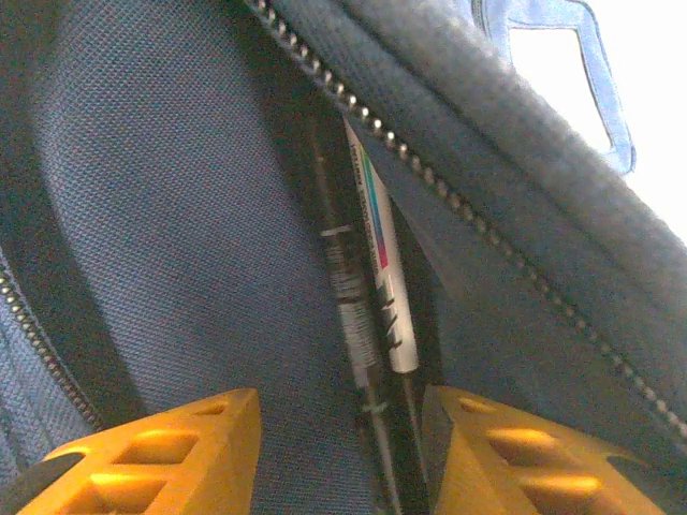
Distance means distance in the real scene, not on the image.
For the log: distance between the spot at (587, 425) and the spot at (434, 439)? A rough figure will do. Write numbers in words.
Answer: Twenty-eight millimetres.
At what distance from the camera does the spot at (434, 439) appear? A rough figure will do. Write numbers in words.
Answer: Eighty-six millimetres.
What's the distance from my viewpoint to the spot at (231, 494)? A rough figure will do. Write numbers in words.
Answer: Seventy-three millimetres.
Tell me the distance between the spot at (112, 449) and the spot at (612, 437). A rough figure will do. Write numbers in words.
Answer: Eighty-three millimetres.
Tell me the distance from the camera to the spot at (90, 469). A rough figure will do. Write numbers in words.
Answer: Sixty-one millimetres.
